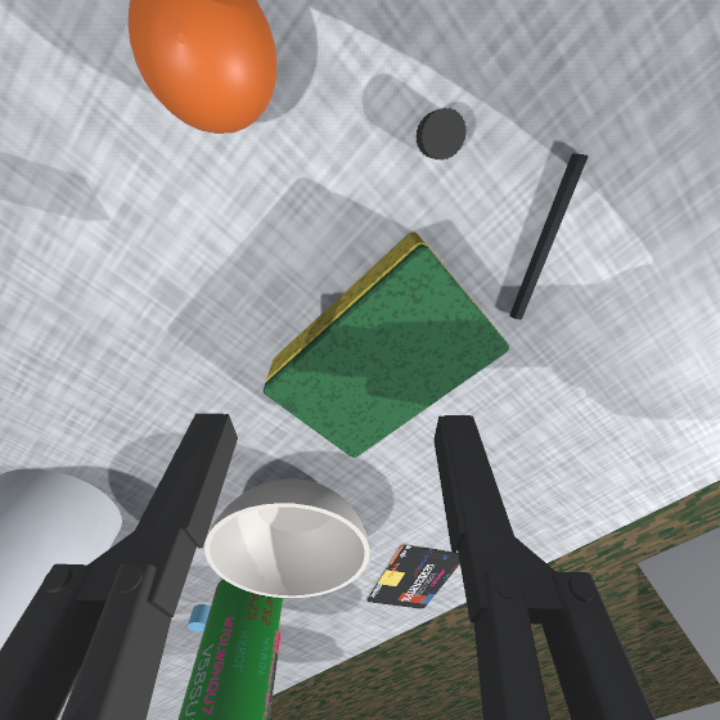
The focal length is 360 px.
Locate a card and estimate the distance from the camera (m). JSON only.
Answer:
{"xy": [414, 576], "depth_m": 0.294}

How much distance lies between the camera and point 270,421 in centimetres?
20.6

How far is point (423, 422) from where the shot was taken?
210 mm

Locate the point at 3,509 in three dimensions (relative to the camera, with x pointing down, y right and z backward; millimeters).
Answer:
(81, -192, -196)

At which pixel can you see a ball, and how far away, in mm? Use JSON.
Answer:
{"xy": [206, 59], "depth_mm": 93}

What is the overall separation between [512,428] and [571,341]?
2.40 inches

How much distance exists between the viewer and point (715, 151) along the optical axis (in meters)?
0.14

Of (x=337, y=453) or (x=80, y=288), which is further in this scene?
(x=337, y=453)

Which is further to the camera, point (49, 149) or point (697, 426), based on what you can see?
point (697, 426)

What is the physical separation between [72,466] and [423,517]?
0.23m

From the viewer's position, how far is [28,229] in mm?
149

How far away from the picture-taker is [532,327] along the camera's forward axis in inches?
7.10

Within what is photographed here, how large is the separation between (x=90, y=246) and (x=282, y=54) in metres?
0.11

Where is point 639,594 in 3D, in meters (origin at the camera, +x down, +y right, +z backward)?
(1.234, 1.470, -1.909)

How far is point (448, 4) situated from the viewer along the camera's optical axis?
0.387 ft

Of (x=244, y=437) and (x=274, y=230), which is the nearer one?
(x=274, y=230)

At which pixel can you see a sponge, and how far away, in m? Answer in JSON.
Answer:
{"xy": [385, 350], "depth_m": 0.152}

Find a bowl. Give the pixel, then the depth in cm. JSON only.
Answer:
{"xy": [288, 540], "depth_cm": 25.2}

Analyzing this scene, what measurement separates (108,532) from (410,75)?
0.29 m

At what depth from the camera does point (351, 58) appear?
0.12 m

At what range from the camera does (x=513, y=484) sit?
0.24 metres

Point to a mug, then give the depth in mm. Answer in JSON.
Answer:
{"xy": [46, 532], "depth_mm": 197}

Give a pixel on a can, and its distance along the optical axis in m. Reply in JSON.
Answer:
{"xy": [234, 657], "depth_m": 0.233}
